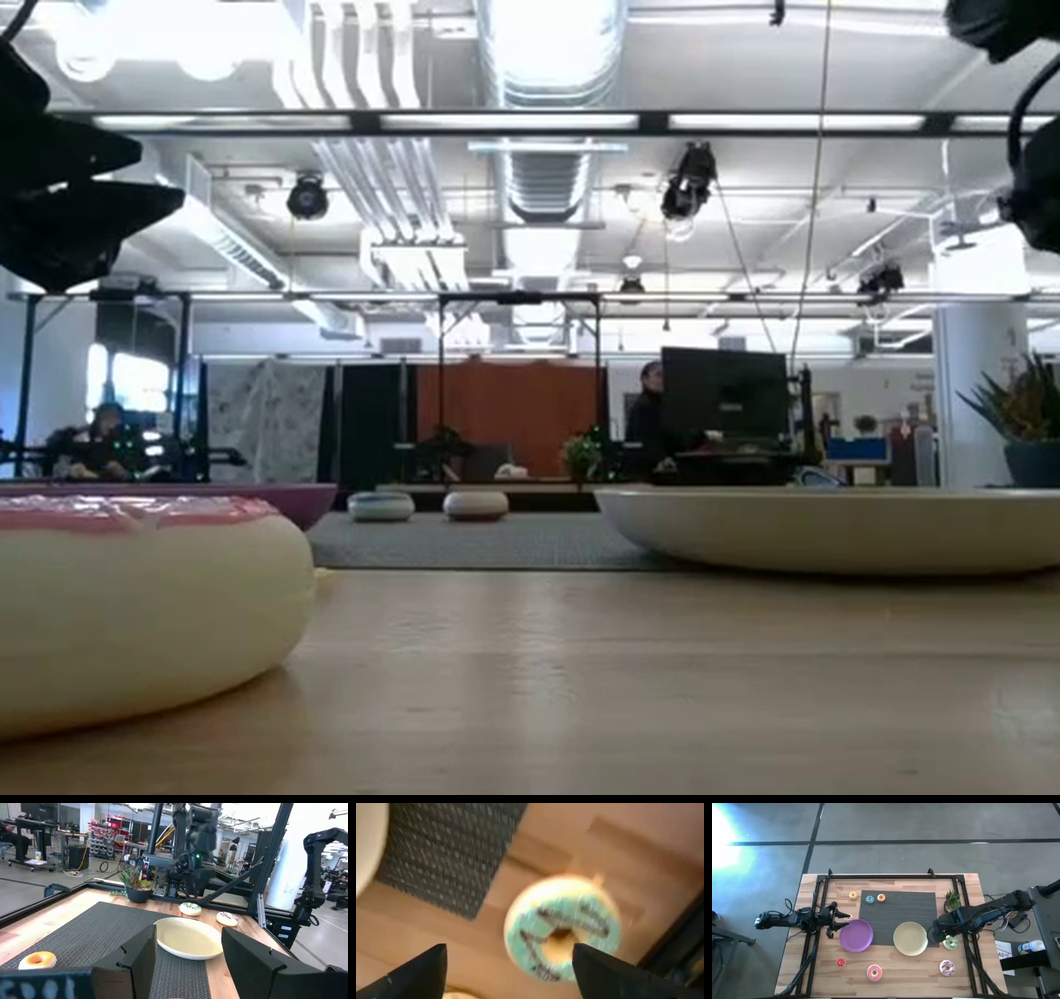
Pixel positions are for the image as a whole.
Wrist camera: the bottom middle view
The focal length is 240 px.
To reach the green donut at 561,938, the hand has to go right.
The picture puts the green donut at 561,938 at a depth of 187 mm.
